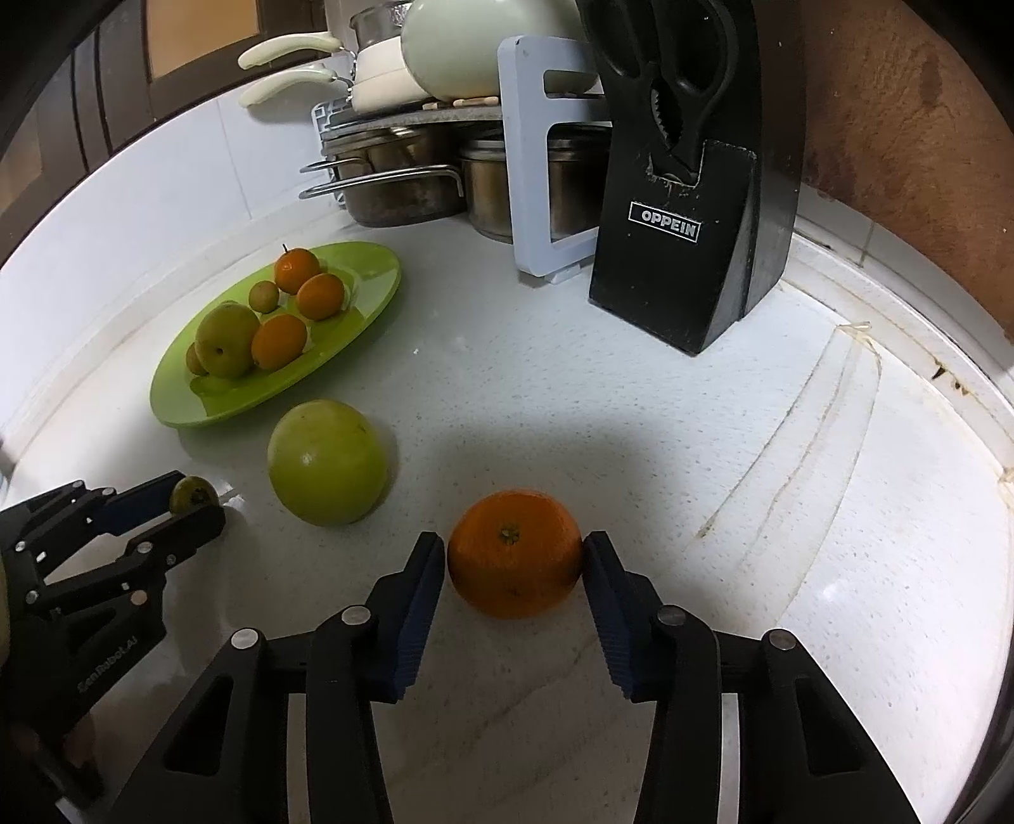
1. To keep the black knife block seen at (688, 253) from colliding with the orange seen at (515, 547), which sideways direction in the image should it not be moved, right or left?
left
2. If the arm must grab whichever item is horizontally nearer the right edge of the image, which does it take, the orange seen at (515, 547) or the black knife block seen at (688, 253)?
the black knife block
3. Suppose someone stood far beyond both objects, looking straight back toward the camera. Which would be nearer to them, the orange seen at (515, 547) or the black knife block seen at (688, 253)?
the black knife block
